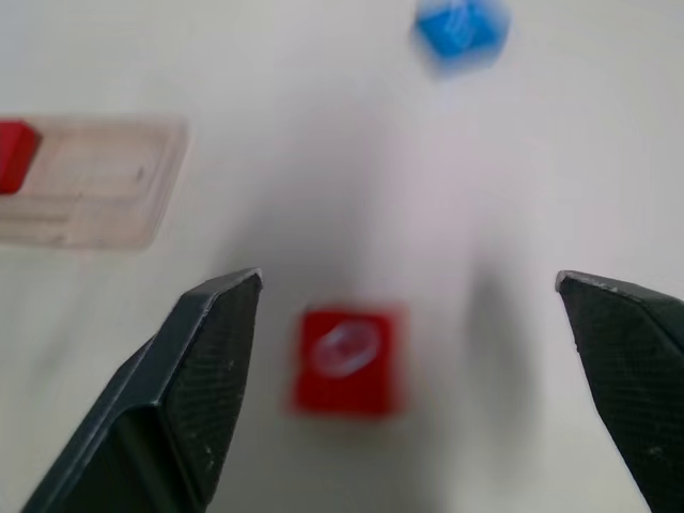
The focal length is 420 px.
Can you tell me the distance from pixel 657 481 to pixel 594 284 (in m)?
0.035

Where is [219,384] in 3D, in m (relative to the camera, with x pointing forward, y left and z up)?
(0.074, 0.021, -0.023)

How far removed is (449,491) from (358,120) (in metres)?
0.136

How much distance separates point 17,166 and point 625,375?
0.711 ft

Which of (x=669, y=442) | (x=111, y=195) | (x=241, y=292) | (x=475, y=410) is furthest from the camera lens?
(x=111, y=195)

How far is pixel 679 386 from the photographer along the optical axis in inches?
2.47

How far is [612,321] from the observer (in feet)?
0.256

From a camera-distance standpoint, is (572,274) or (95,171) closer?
(572,274)

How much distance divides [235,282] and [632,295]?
0.248 feet

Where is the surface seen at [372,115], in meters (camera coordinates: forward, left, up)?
(0.174, -0.015, 0.058)

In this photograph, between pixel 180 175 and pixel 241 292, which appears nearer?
pixel 241 292

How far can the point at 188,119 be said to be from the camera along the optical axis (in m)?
0.182

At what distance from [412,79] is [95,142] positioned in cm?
13.8

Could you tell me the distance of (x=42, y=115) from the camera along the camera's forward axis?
0.185m

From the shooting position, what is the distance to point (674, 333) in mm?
66

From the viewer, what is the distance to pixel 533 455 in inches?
4.39

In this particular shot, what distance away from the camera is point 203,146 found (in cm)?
17.5

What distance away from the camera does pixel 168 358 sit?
6.3 cm

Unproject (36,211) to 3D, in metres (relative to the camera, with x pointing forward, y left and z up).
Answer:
(0.163, 0.118, 0.017)

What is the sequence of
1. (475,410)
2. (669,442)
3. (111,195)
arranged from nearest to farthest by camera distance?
(669,442)
(475,410)
(111,195)

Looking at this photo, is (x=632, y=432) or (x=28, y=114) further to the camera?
(x=28, y=114)

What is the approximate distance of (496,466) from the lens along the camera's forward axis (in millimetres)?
112
